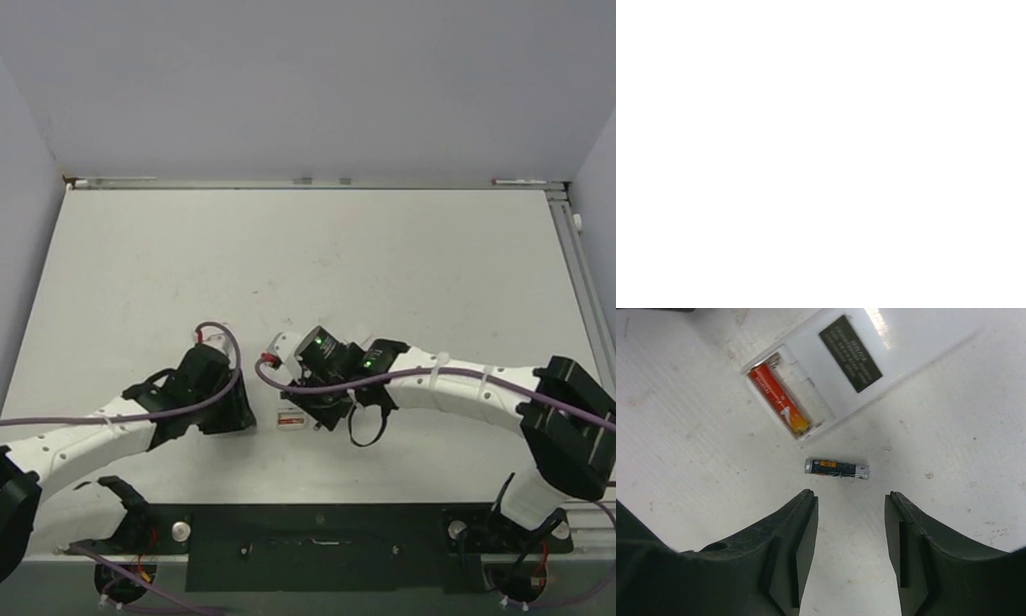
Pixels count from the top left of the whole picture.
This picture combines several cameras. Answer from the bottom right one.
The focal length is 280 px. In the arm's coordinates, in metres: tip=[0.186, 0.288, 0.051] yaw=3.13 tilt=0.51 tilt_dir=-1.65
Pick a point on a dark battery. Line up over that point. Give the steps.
Dark battery: at (836, 468)
Where the gripper would land: (848, 471)
Offset right in the image ≈ -0.008 m
Offset up in the image ≈ 0.002 m
Image right, in the arm's axes = (cos(yaw), sin(yaw)) = (cos(3.13), sin(3.13)) = (-1.000, 0.012)
Image up, in the arm's axes = (-sin(yaw), cos(yaw)) = (-0.012, -1.000)
Move = offset right * image right + offset up * image up = -0.008 * (-1.000, 0.012) + 0.002 * (-0.012, -1.000) = (0.008, -0.002) m
Goal = tip + move = (0.186, 0.288) + (0.008, -0.002) = (0.194, 0.286) m
Distance to move = sqrt(0.008^2 + (-0.002)^2) = 0.008 m
Lined up already (within 0.02 m)? 0.008 < 0.02, so yes
